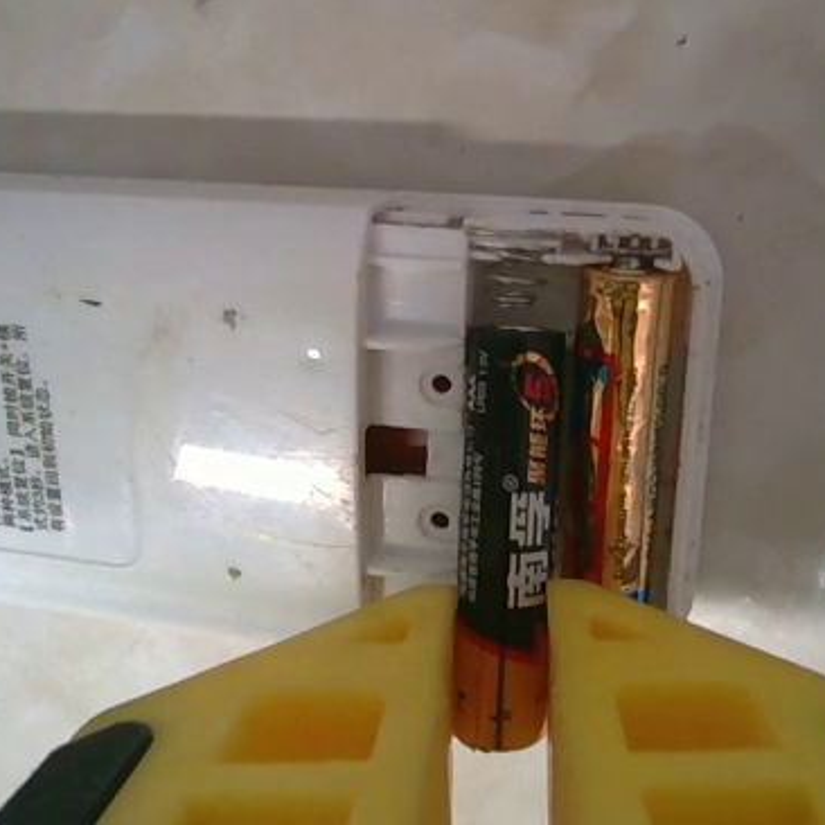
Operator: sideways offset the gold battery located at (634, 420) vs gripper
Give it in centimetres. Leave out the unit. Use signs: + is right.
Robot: 1.4
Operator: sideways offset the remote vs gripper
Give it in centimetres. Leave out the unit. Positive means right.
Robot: -4.2
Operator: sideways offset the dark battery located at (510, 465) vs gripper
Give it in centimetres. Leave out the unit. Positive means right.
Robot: 0.1
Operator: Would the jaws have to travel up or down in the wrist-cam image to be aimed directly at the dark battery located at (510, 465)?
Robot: up
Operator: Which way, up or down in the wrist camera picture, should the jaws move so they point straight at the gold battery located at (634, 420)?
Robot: up
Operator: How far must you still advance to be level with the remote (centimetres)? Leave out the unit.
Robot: 1.4
